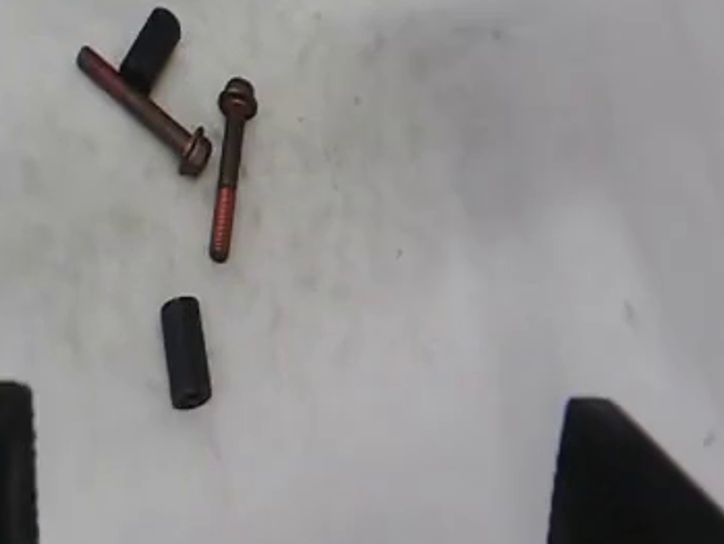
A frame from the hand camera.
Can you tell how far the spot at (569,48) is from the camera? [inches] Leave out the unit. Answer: 21
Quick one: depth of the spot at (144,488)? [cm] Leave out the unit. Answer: 37
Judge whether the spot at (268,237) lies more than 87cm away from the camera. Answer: No
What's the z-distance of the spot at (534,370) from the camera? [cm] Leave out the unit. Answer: 45
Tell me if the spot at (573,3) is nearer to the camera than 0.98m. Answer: Yes
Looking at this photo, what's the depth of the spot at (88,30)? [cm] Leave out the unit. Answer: 42
